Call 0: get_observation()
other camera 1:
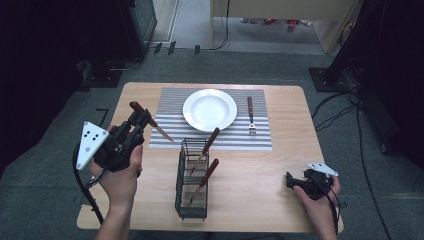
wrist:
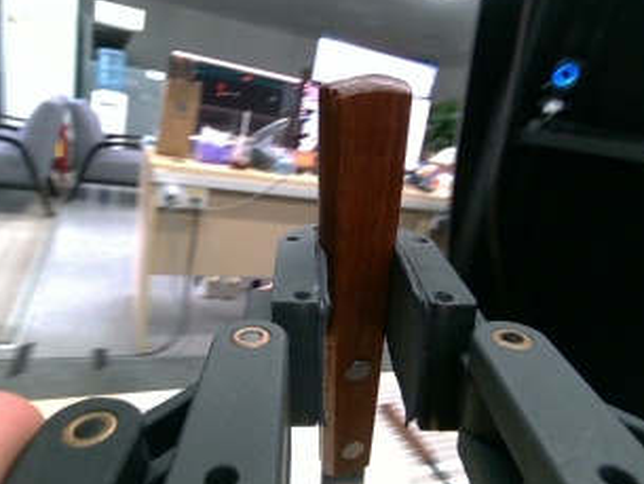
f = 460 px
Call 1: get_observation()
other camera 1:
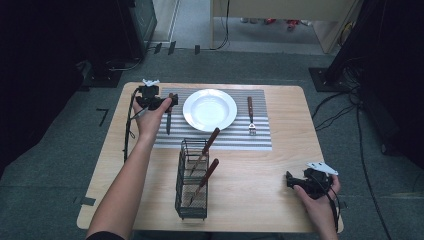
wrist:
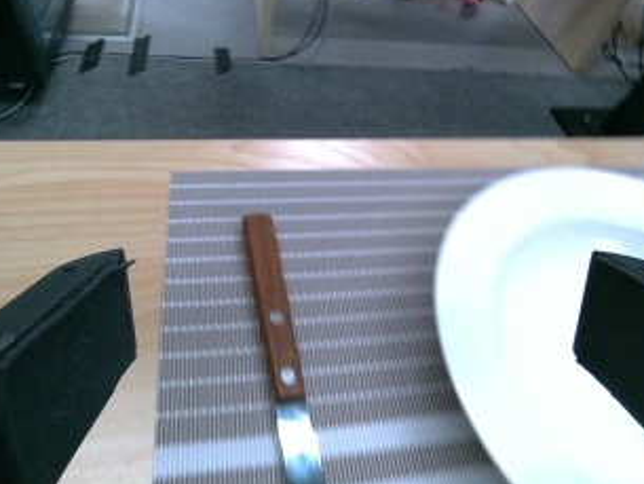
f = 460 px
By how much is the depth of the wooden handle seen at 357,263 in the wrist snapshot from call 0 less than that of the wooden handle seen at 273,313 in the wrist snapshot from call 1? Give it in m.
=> 0.12
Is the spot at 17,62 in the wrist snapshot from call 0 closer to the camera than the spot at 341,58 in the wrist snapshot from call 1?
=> no
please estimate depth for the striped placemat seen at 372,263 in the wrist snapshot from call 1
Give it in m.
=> 0.25
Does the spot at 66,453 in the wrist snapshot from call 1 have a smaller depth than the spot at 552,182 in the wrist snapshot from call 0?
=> yes
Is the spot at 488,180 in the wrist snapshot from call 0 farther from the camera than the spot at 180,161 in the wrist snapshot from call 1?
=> yes
